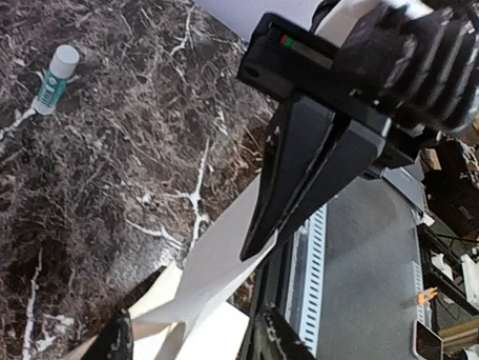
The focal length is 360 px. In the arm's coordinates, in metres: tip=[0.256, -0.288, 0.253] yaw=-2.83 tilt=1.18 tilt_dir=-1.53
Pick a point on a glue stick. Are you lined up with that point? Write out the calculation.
Glue stick: pixel (64, 61)
Spot straight below the gripper: (41, 349)
Offset right in the picture ≈ -0.046 m, ignoring height (the point only appears right of the landing spot because of the viewpoint)
Offset up in the picture ≈ 0.234 m
Picture right, in the arm's axes = (cos(yaw), sin(yaw)) = (cos(-2.83), sin(-2.83)) = (-0.952, -0.307)
Picture up, in the arm's axes = (-sin(yaw), cos(yaw)) = (0.307, -0.952)
Move = offset right * picture right + offset up * picture up = -0.046 * (-0.952, -0.307) + 0.234 * (0.307, -0.952) = (0.116, -0.209) m
New position = tip + move = (0.256, -0.288) + (0.116, -0.209) = (0.372, -0.497) m
Distance to move = sqrt(0.116^2 + (-0.209)^2) = 0.239 m
Lined up (within 0.02 m)? 0.239 >= 0.02, so no
